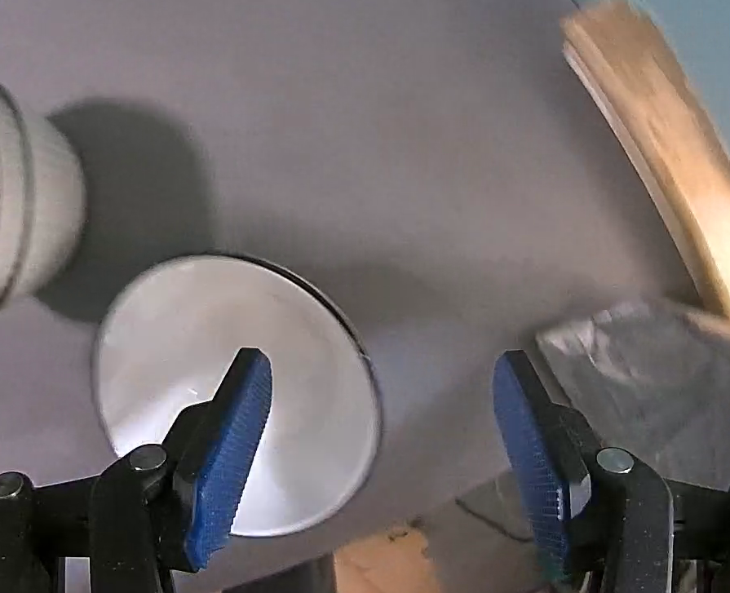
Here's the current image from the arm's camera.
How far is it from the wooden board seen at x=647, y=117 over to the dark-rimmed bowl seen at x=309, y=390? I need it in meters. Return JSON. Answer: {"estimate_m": 0.165}
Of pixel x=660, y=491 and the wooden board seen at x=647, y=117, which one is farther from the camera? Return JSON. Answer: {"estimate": "wooden board seen at x=647, y=117"}
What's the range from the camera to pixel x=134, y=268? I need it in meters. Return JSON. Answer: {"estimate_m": 0.230}
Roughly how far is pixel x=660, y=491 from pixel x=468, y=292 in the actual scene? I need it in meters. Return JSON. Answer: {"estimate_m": 0.158}
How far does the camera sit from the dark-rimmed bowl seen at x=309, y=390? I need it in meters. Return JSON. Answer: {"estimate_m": 0.173}
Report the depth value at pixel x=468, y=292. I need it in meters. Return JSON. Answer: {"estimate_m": 0.220}
